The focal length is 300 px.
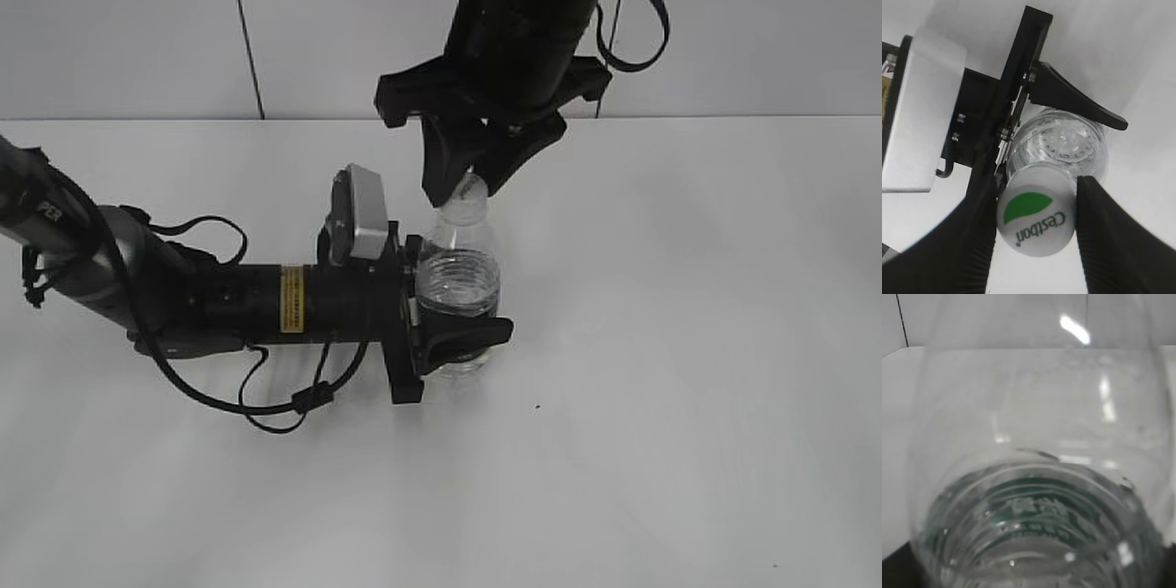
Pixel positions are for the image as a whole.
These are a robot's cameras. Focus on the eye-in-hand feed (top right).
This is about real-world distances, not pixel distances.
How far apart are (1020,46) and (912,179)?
0.10 m

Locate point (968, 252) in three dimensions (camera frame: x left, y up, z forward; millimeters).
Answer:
(15, -26, 77)

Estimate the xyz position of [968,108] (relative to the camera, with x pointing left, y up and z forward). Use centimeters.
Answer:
(3.6, 2.3, 17.7)

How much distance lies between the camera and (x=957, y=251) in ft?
0.24

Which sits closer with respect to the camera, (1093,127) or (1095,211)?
(1095,211)

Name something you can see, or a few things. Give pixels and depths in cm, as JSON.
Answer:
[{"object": "white cap", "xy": [1036, 221], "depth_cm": 10.8}]

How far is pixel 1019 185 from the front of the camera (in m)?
0.11

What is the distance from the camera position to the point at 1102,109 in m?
0.20

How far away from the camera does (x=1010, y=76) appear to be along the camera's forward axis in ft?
0.62

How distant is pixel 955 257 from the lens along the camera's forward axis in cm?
7.0

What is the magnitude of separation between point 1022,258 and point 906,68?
0.26 metres

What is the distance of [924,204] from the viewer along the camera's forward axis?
0.33 meters

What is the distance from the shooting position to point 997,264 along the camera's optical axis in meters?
0.33

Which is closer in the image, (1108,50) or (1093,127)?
(1093,127)

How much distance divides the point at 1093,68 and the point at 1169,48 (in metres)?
0.06

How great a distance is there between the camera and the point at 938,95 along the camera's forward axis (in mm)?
126

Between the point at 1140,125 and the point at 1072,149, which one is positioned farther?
the point at 1140,125
